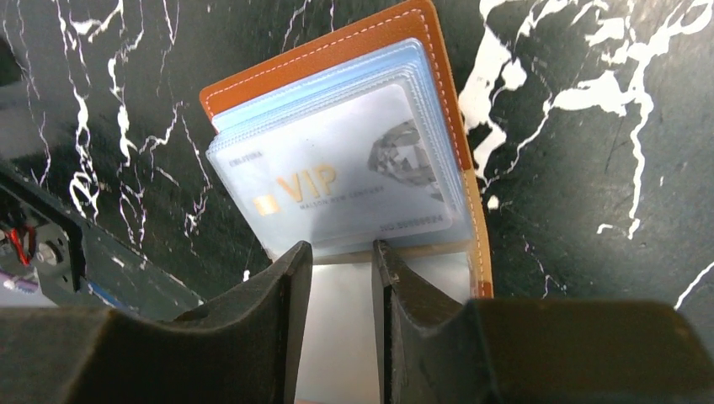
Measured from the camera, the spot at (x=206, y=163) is 18 centimeters away.
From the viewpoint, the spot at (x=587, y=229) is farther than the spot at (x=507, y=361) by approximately 9 centimeters.
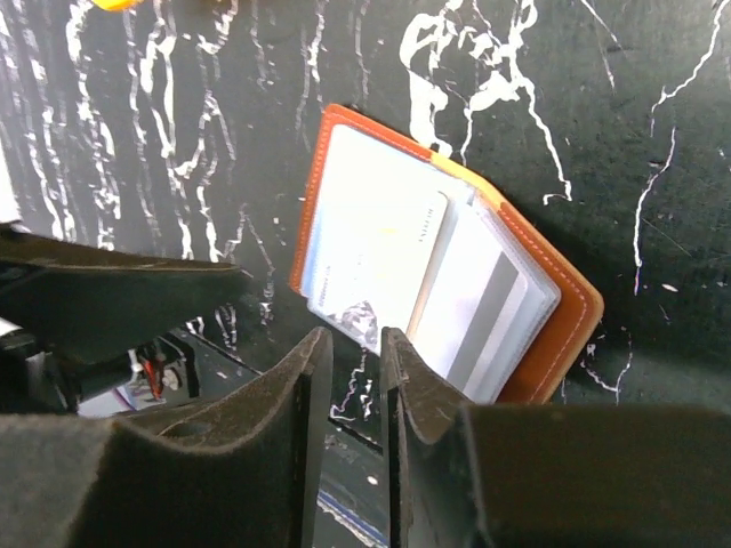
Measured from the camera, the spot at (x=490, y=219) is 17 centimeters away.
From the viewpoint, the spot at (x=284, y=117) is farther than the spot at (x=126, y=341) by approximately 5 centimeters.
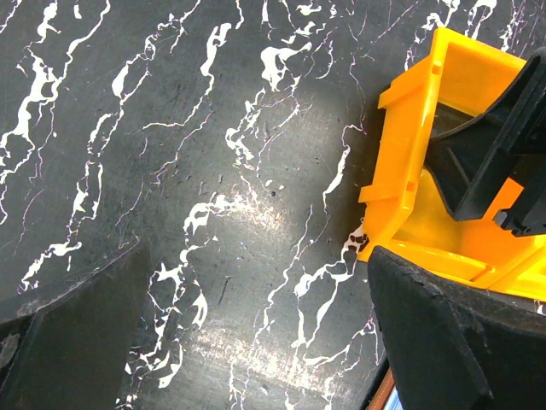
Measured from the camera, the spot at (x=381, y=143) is 32 centimeters away.
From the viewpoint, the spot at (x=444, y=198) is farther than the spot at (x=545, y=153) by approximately 5 centimeters.
